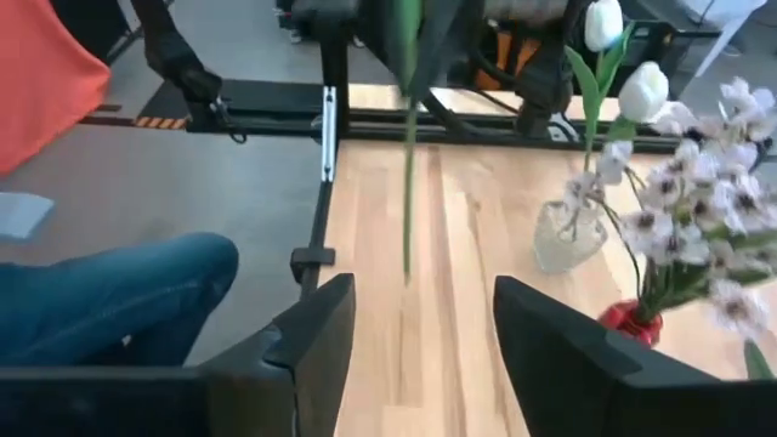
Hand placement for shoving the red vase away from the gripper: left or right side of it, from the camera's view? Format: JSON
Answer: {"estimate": "left"}
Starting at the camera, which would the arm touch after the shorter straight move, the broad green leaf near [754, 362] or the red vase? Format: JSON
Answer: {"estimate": "the broad green leaf"}
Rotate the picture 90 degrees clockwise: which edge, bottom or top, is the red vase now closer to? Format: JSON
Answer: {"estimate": "bottom"}
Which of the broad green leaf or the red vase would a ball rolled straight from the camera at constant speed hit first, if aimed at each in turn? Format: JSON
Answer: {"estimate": "the broad green leaf"}
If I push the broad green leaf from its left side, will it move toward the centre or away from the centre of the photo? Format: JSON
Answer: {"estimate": "away from the centre"}
